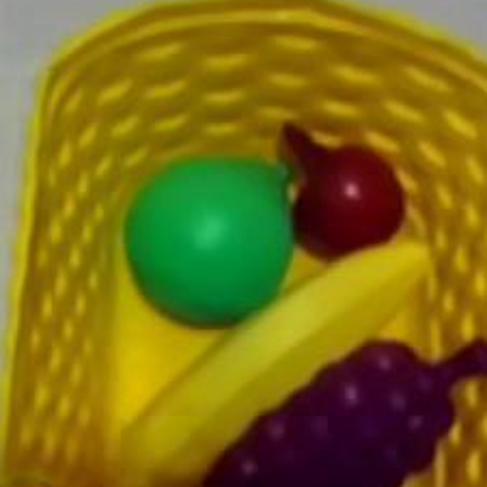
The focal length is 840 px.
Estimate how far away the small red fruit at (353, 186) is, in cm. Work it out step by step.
Actual span ≈ 4.2 cm
Endpoints: (297, 194), (398, 181)
Apparent span = √((398 − 297)² + (194 − 181)²) = 102 px
Depth = focal length × actual span / apparent span = 840 × 4.2 / 102 = 34.6 cm
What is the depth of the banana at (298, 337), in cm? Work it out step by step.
Actual span ≈ 14.2 cm
Endpoints: (121, 479), (415, 244)
Apparent span = √((415 − 121)² + (479 − 244)²) = 376 px
Depth = focal length × actual span / apparent span = 840 × 14.2 / 376 = 31.7 cm
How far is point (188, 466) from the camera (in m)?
0.299
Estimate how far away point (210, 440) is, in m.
0.300
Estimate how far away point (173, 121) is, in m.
0.324
